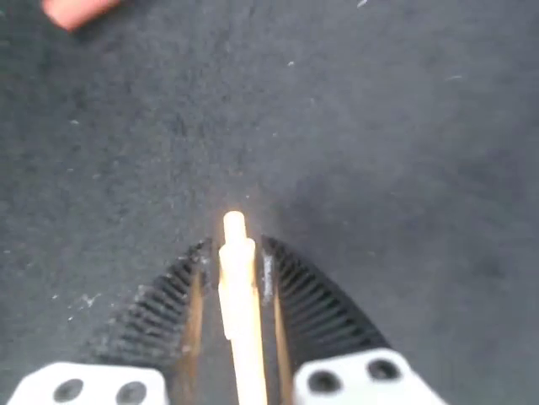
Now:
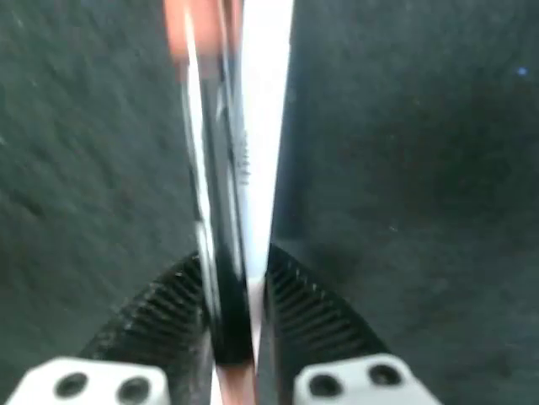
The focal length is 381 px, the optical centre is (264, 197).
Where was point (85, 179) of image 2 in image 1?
out of view
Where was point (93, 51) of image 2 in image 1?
out of view
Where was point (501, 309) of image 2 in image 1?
[507, 205]
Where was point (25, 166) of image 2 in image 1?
out of view
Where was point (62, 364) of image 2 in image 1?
on the gripper
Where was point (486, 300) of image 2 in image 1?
[498, 191]
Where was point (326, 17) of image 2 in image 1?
out of view
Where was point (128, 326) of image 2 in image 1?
on the gripper
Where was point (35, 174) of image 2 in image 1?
out of view
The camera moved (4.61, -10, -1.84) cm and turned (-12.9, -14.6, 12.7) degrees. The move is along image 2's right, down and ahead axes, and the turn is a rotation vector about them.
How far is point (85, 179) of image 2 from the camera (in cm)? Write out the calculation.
Same point in image 1: out of view, so can't triangulate
Depth ≈ 12.7 cm
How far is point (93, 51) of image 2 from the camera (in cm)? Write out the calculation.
Same point in image 1: out of view, so can't triangulate
Depth ≈ 10.4 cm
